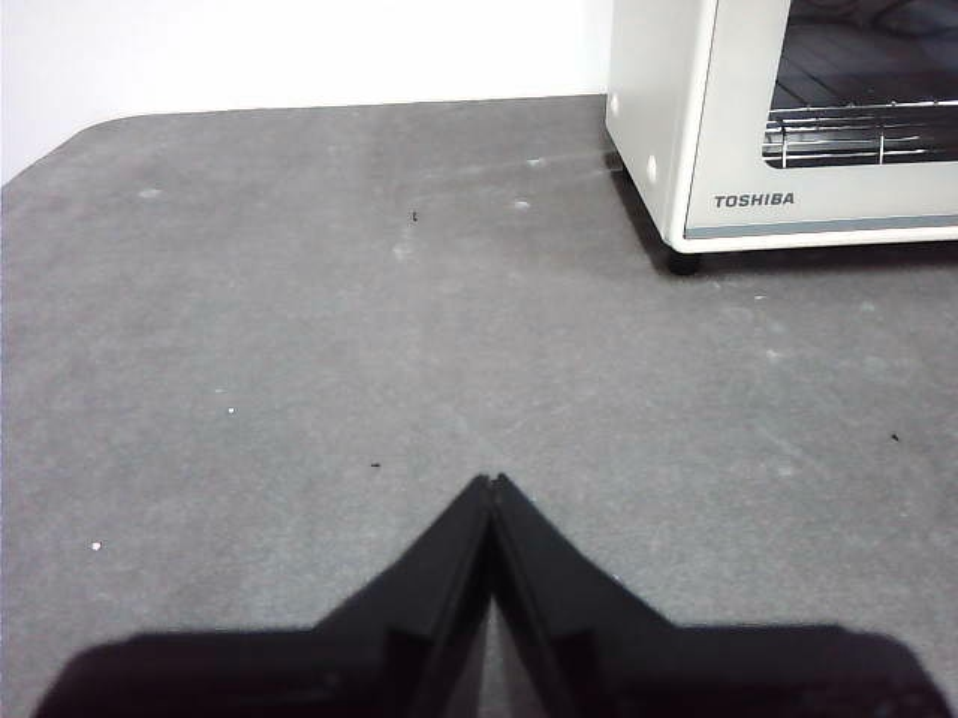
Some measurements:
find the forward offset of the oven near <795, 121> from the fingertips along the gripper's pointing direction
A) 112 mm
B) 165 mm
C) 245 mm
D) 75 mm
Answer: C)
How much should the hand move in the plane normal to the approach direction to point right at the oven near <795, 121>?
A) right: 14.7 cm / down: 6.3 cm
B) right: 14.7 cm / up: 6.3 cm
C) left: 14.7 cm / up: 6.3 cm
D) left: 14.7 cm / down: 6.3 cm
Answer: B)
